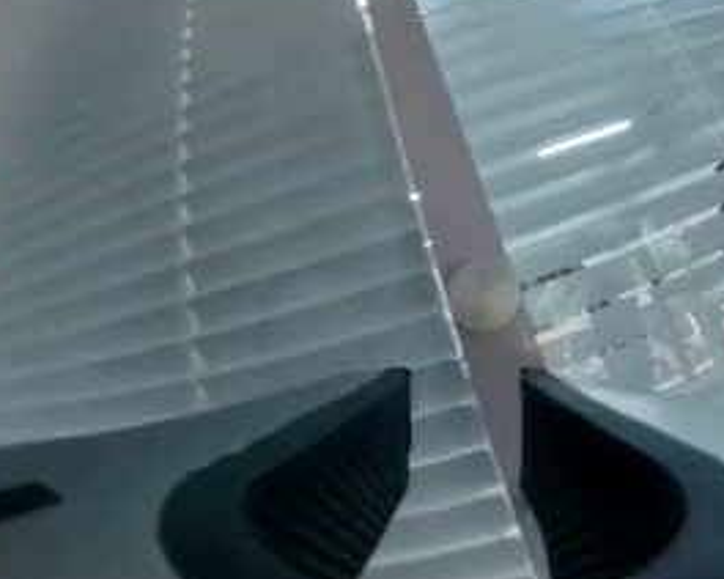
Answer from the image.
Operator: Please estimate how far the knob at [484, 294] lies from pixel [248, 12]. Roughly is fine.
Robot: 0.29 m
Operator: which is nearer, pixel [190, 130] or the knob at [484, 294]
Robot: The knob at [484, 294]
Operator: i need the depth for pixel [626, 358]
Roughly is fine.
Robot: 0.19 m
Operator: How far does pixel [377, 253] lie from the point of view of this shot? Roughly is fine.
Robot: 0.23 m
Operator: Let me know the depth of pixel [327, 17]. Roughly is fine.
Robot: 0.26 m
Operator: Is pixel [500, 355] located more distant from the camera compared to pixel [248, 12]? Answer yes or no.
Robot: No
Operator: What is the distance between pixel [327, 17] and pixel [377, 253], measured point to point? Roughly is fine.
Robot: 0.18 m
